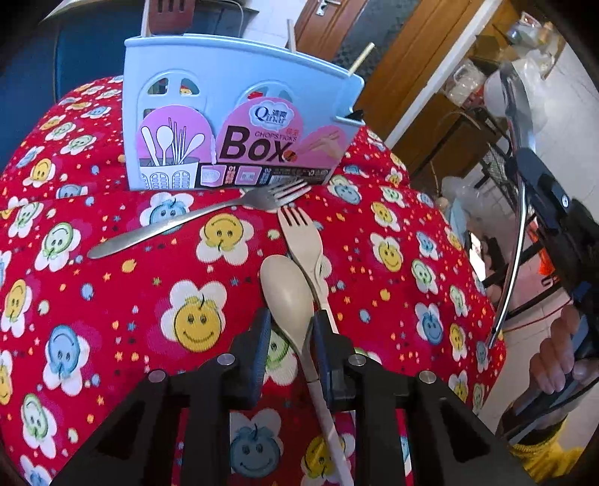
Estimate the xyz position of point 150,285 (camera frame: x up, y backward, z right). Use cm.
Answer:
(-1.6, -10.9, -7.9)

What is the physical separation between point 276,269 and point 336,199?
0.106m

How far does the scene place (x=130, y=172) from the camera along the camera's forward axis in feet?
0.422

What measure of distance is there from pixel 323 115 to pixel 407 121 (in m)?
1.462

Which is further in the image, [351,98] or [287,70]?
[351,98]

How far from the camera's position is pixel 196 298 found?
0.116m

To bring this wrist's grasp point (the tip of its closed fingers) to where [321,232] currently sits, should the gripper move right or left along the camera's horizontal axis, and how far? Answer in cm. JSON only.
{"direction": "right", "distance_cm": 2.1}

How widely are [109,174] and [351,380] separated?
231 millimetres

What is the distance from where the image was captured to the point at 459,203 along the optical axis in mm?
470

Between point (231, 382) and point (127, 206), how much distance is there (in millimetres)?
133

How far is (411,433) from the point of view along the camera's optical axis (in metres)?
0.052

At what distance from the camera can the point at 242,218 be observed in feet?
0.504

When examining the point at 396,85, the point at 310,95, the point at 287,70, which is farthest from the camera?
the point at 396,85

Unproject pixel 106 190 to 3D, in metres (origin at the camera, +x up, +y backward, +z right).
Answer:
(0.055, -0.140, -0.156)

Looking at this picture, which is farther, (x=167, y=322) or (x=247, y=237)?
(x=247, y=237)

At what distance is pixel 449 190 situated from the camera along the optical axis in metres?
0.511

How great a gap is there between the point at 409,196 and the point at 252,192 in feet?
0.704

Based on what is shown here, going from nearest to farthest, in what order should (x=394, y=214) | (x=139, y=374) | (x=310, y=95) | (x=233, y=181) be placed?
(x=139, y=374) → (x=310, y=95) → (x=233, y=181) → (x=394, y=214)

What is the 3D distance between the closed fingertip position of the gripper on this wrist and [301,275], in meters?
0.025

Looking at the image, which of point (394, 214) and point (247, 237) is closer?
point (247, 237)

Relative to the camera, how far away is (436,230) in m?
0.259

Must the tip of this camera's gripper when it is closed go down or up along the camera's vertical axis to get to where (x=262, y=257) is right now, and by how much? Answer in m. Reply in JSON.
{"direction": "up", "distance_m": 0.034}

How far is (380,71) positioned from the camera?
3.290ft

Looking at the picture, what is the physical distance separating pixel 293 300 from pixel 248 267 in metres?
0.034

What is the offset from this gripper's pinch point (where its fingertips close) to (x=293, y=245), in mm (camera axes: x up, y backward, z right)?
(42, -20, -1)

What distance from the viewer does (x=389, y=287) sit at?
0.561ft

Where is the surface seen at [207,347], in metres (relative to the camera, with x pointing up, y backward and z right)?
(-0.047, -0.106, -0.044)
